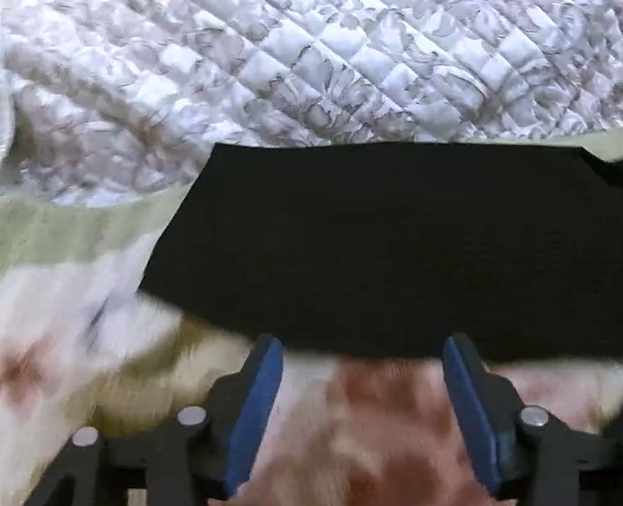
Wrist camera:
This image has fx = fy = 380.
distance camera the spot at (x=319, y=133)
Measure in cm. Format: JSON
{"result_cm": 32.9}
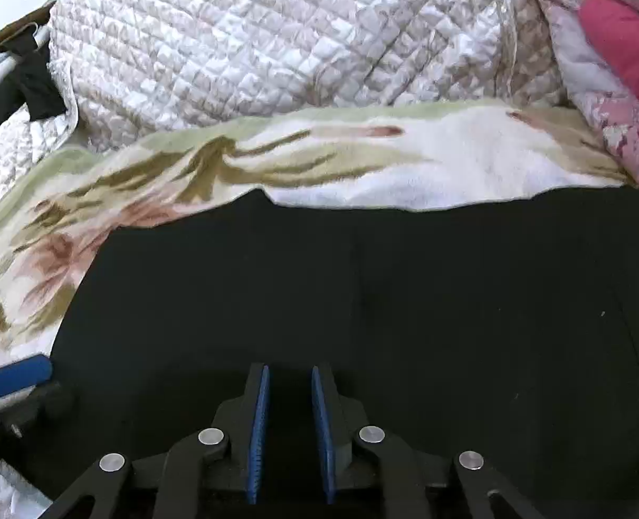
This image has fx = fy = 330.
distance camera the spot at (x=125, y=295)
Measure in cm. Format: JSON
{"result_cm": 17.3}
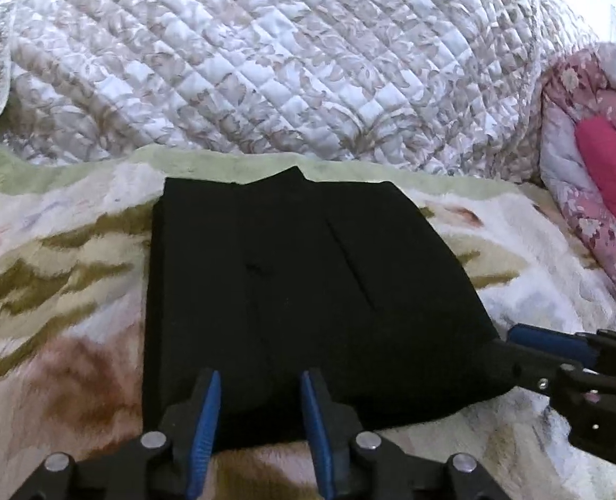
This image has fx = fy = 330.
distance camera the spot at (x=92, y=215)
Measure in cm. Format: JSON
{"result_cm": 20.7}
